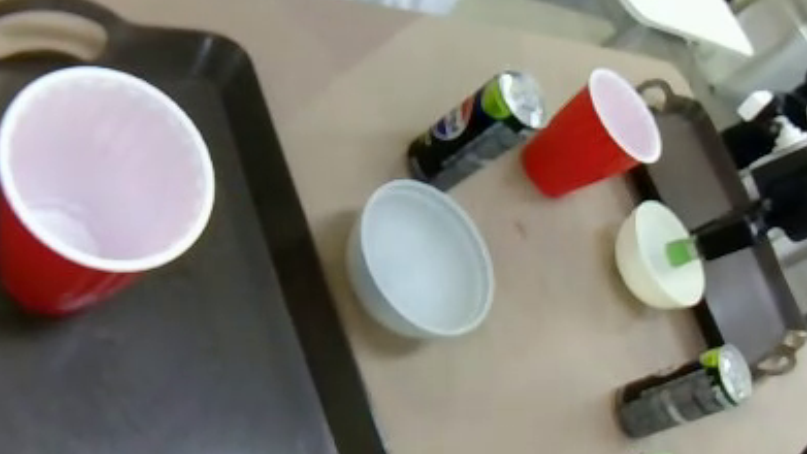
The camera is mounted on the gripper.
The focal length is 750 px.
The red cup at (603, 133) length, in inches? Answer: About 5.0 in
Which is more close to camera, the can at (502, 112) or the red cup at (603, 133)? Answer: The can
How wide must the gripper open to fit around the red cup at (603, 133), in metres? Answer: About 0.082 m
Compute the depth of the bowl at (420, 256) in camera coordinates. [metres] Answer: About 0.548 m
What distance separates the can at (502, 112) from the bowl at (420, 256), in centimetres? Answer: About 12.1 cm
